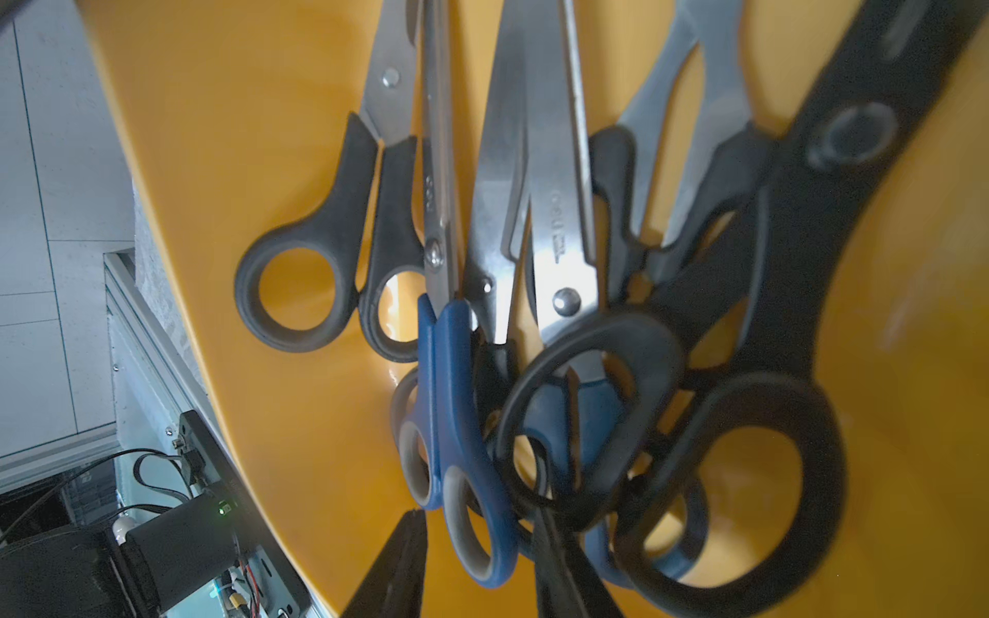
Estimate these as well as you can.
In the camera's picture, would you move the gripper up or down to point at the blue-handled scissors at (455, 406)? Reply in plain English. As shown by the wrist cam, the gripper reaches the blue-handled scissors at (455, 406) in aim by moving up.
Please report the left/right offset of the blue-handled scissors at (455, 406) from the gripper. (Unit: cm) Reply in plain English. Seen from the wrist camera, the blue-handled scissors at (455, 406) is offset from the fingertips by 0.8 centimeters to the left.
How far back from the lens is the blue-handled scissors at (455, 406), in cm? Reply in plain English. In camera coordinates, the blue-handled scissors at (455, 406) has a depth of 9.5 centimeters.
